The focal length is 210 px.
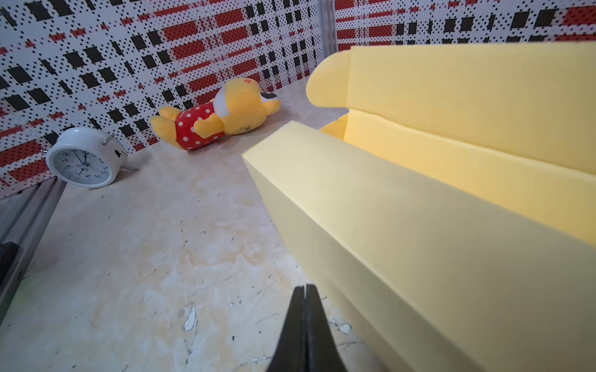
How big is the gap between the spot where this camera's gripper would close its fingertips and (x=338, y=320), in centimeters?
6.7

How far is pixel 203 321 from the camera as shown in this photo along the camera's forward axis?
160 millimetres

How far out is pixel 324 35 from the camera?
64.0 cm

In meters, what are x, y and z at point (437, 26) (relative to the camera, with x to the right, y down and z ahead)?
(0.290, -0.313, 0.449)

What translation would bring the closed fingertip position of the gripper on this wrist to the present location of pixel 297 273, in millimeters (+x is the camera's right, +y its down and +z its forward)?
(-3, 21, 79)

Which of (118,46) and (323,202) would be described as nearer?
(323,202)

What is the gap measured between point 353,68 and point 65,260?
1.177 ft

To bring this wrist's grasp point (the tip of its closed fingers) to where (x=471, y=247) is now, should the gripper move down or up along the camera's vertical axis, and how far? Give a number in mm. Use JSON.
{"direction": "up", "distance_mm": 33}

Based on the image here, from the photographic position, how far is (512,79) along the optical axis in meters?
0.086

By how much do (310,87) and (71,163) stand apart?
403 mm

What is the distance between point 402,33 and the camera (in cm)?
50.6

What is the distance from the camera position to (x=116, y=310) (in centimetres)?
18.1

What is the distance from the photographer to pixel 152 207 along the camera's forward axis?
28.0 centimetres

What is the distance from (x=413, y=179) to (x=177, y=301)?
20.2 centimetres

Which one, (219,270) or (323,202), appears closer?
(323,202)

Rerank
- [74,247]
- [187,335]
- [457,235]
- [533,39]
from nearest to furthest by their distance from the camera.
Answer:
[457,235] < [187,335] < [74,247] < [533,39]

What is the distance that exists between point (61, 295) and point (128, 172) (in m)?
0.218

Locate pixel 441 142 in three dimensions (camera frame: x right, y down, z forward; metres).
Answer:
(0.077, -0.020, 0.116)

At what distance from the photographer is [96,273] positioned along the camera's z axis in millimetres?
216

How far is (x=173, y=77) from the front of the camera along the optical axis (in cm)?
48.0

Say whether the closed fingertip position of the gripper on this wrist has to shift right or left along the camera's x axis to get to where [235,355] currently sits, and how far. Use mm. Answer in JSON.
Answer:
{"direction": "left", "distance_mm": 44}

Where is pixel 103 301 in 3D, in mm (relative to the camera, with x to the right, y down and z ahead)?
(-182, 103, 191)

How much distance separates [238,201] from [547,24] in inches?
21.54

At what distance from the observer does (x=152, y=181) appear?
1.100ft

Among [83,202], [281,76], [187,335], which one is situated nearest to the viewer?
[187,335]

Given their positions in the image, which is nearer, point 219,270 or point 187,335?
point 187,335

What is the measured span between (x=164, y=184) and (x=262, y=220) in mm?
196
